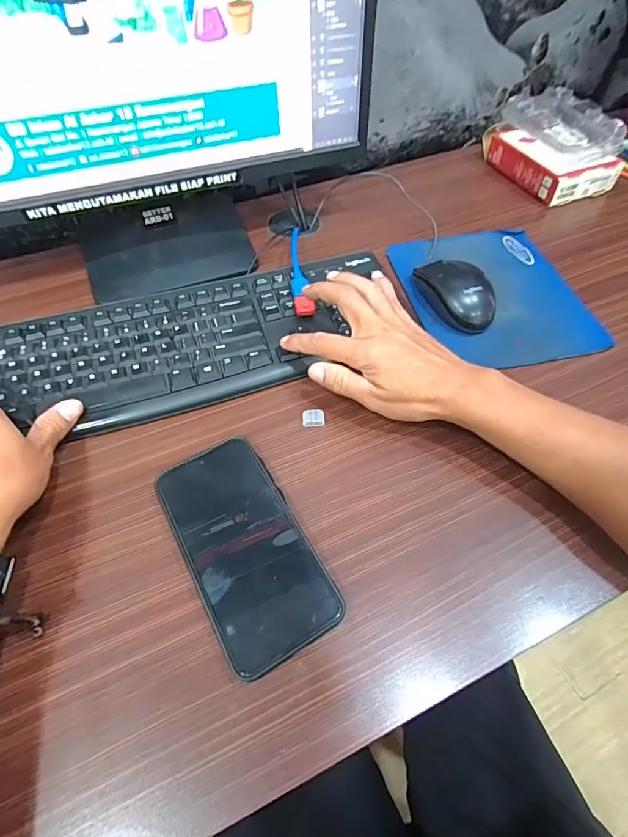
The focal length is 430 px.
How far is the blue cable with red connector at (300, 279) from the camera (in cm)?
45.5
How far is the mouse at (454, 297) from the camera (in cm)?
44.3
